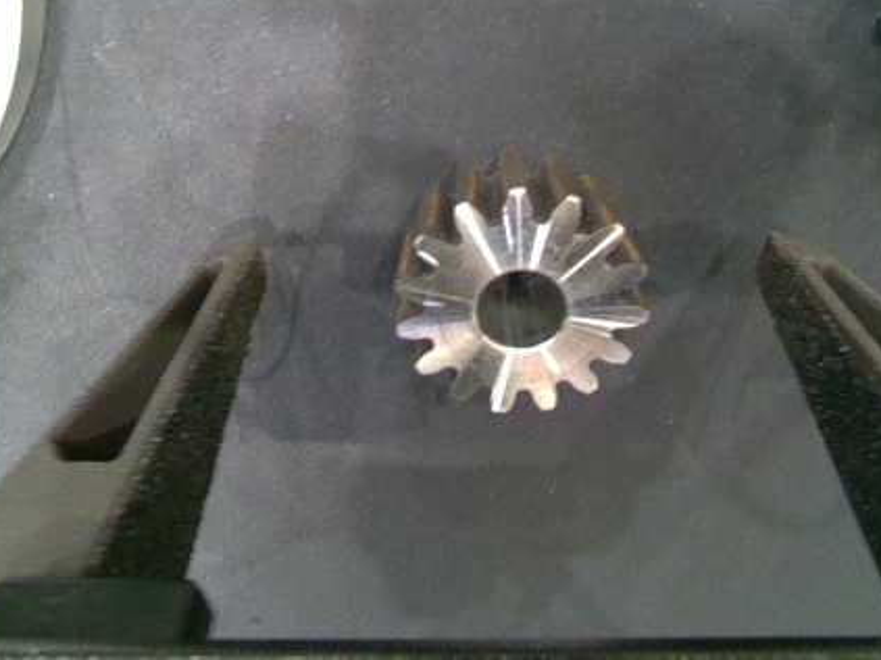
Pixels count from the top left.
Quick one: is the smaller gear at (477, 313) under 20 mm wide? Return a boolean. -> False
